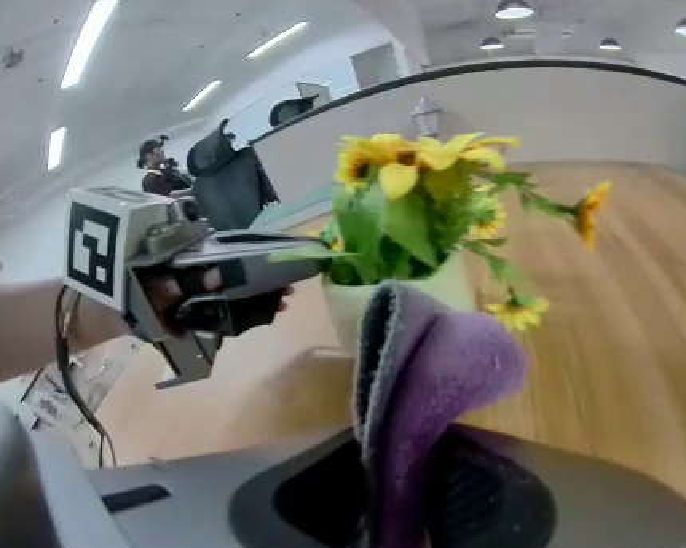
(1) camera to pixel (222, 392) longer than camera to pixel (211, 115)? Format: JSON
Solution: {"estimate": false}
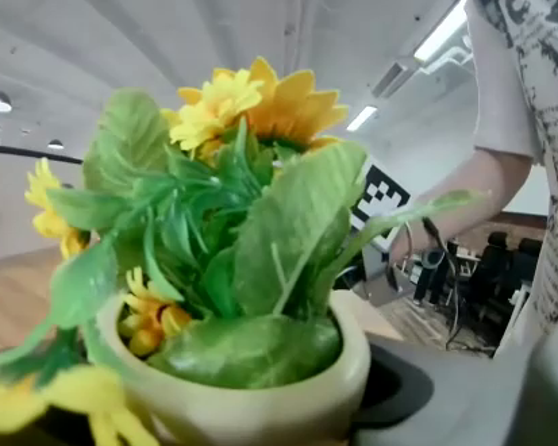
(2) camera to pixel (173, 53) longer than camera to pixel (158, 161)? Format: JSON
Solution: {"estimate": true}
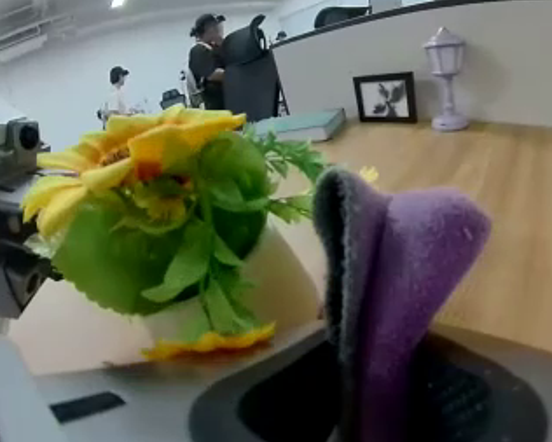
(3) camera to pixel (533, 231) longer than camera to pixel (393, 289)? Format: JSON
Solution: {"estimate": true}
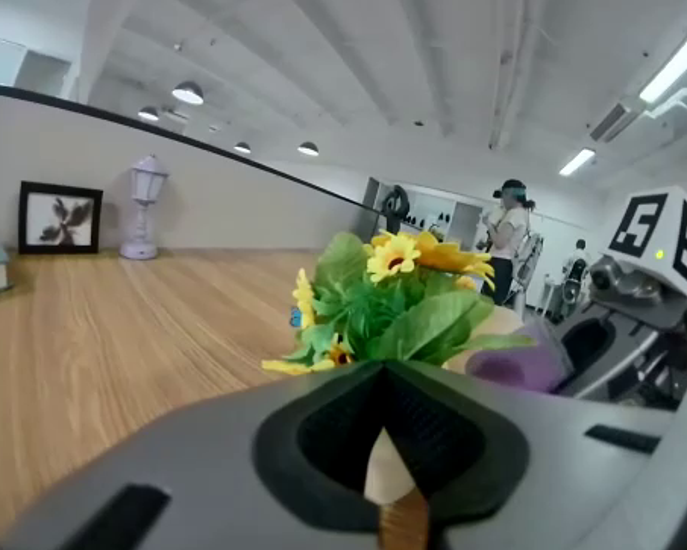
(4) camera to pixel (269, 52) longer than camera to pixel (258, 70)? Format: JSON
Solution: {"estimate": false}
